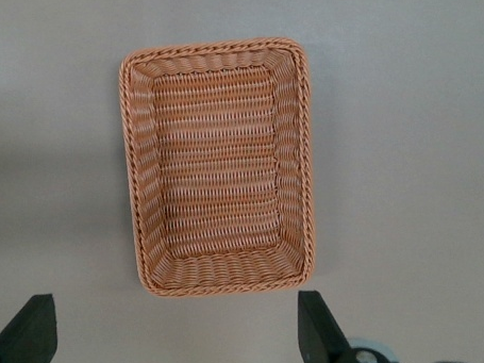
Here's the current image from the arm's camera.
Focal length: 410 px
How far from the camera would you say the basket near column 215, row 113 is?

~589 mm.

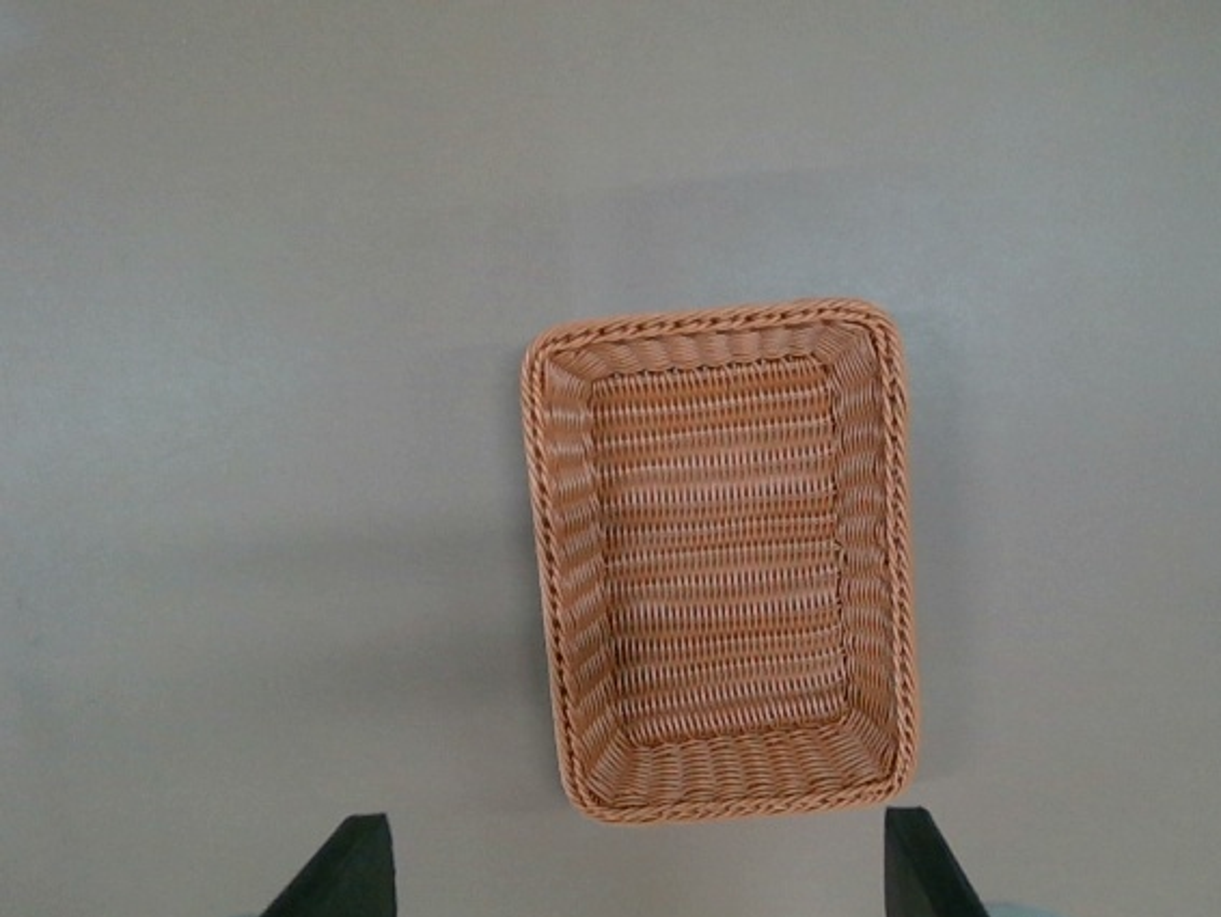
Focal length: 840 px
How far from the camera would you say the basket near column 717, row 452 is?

~591 mm.

